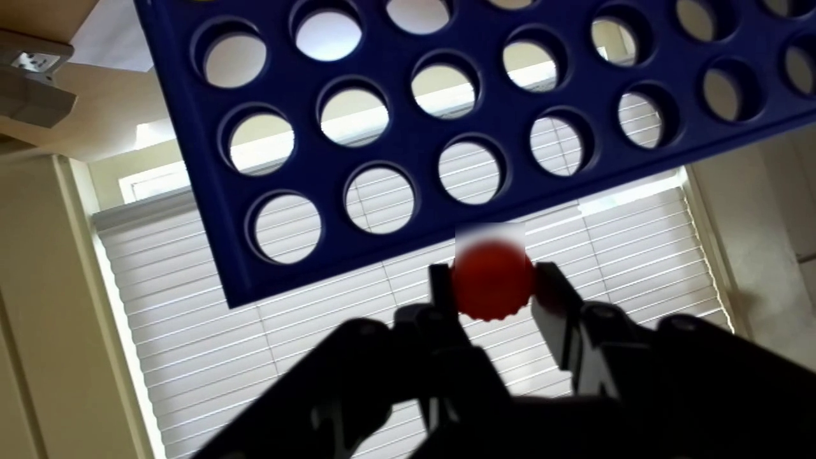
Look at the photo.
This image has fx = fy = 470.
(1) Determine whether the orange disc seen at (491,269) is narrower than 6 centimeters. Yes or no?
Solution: Yes.
